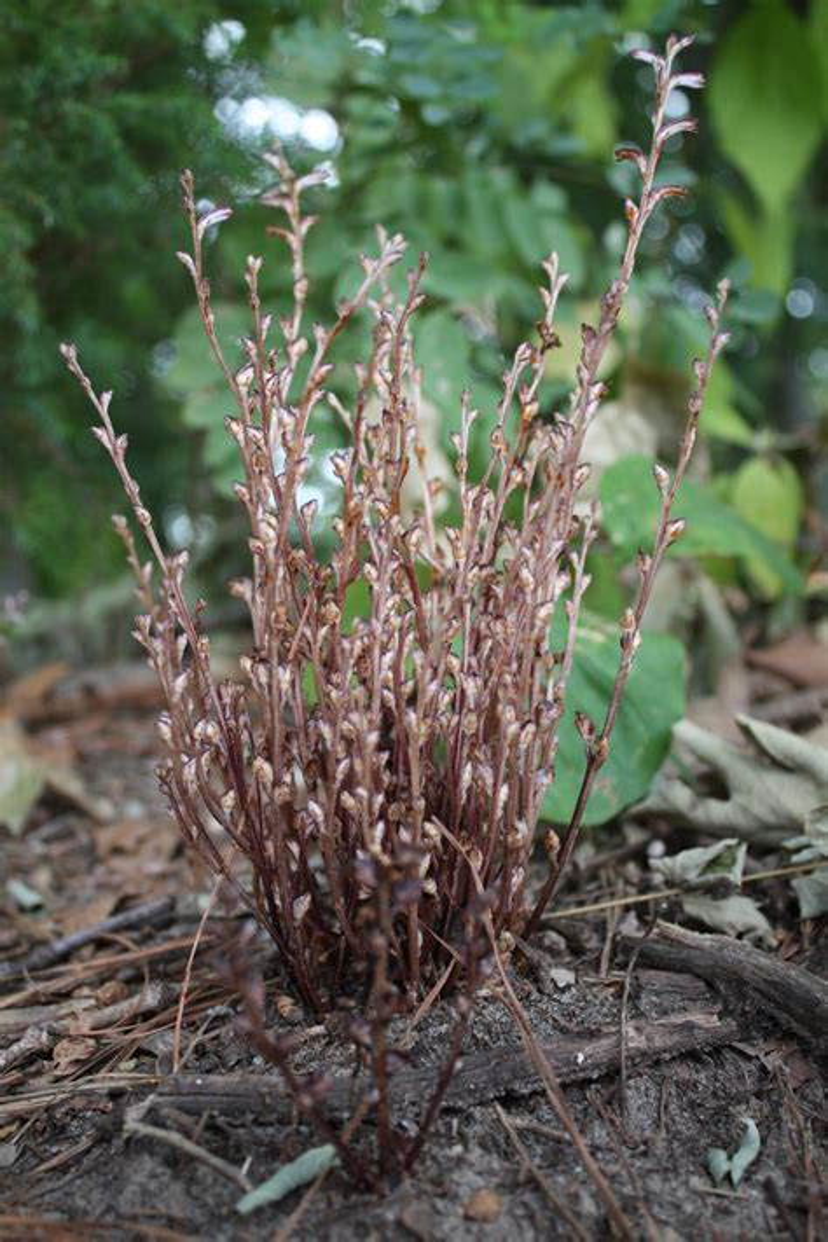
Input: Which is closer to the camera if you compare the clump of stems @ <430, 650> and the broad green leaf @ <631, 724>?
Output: The clump of stems.
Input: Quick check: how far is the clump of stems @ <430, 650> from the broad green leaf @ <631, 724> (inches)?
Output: 4.6 in.
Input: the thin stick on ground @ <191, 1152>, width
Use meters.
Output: 0.003 m.
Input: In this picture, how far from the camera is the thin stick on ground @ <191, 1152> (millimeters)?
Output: 348 mm.
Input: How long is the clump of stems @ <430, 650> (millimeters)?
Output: 261 mm.
